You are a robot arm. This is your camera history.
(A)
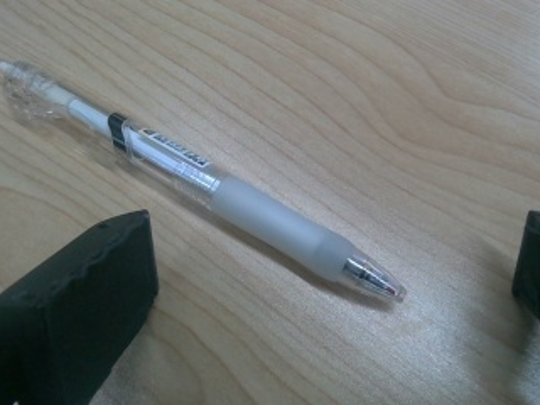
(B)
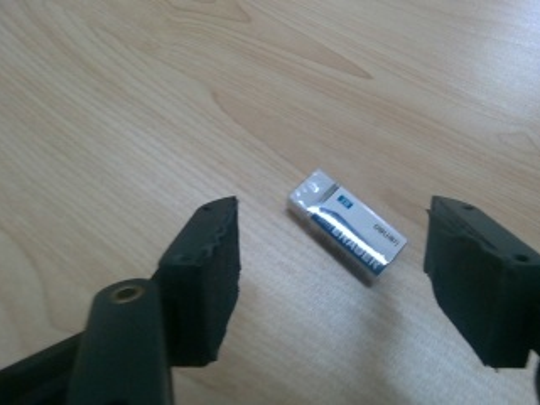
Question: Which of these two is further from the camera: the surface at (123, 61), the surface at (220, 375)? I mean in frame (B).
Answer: The farther one is the surface at (123, 61).

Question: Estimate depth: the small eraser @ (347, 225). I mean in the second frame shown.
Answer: About 12.8 centimeters.

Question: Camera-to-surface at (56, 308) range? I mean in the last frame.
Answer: Approximately 13.2 centimeters.

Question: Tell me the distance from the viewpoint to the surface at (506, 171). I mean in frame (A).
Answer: The depth is 10.6 centimeters.

